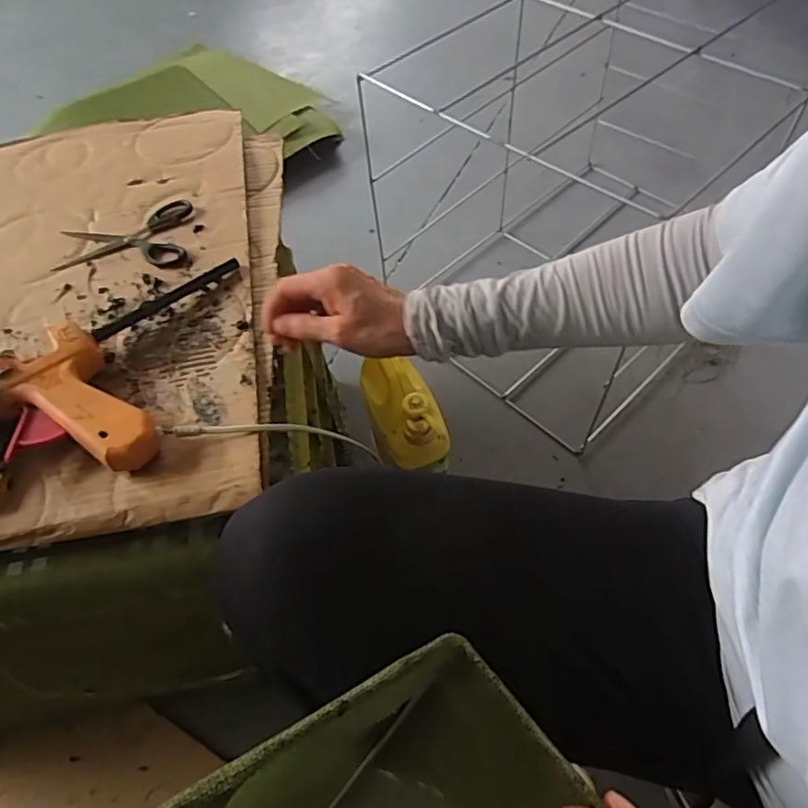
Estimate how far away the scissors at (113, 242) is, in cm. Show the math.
Opposite edges: (52, 268), (185, 265)
True size across the line of sight ≈ 13.9 cm
Size in the image = √((185 − 52)² + (268 − 265)²) = 133 px
Focal length ≈ 590 px
Distance = focal length × true size / size in the image = 590 × 13.9 / 133 = 61.7 cm
